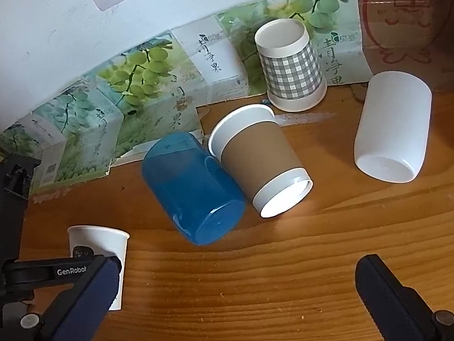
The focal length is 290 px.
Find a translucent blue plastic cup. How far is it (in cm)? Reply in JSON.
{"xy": [201, 198], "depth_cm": 23.8}
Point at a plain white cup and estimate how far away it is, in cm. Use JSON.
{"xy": [390, 142], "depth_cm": 20.0}
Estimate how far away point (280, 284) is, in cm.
23.3
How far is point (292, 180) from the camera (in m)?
0.219
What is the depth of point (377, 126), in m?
0.212
